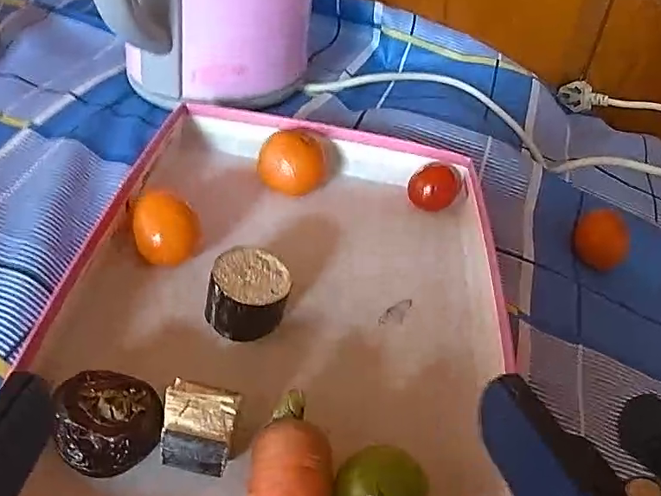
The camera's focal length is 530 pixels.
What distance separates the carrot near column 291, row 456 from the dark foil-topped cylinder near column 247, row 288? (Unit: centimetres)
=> 7.8 centimetres
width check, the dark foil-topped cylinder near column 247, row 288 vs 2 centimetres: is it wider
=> Yes
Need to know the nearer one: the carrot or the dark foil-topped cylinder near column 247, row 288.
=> The carrot
